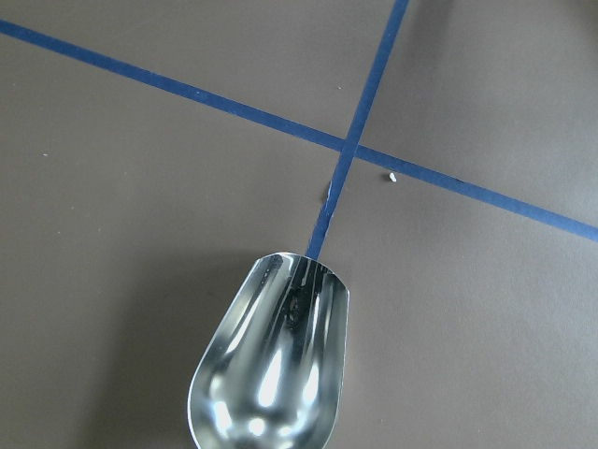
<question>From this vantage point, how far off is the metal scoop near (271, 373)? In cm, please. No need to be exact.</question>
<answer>The camera is 30 centimeters from the metal scoop near (271, 373).</answer>
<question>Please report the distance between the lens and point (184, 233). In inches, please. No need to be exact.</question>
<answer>13 inches.</answer>
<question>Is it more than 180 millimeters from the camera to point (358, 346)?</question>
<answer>Yes.</answer>
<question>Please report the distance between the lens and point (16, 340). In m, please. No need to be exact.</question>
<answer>0.32 meters or so.</answer>
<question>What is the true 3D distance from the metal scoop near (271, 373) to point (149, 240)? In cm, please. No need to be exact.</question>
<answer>Estimated: 13 centimeters.</answer>
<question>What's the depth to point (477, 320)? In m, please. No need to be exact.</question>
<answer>The depth is 0.33 meters.</answer>
